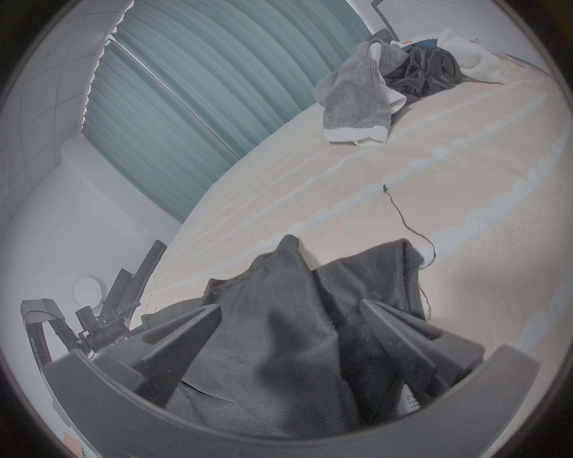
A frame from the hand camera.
### Depth reading at the point at [182, 219]? Write numbers in words.
two hundred twenty-nine centimetres

### From where this photo was taken, how far away is the point at [157, 203]? Write numbers in words.
one hundred ninety-eight centimetres

### What's the range from the camera to the point at [278, 207]? Write numbers in words.
twenty-three centimetres

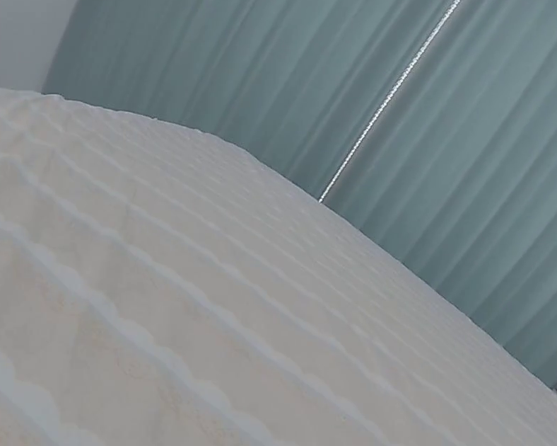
### Depth reading at the point at [4, 67]? Write numbers in words.
one hundred sixty-eight centimetres

### From where this photo was taken, how far away is the point at [214, 10]? Write numbers in words.
one hundred sixty-four centimetres

### What's the range from the camera to the point at [271, 279]? Write numbers in words.
thirty-eight centimetres

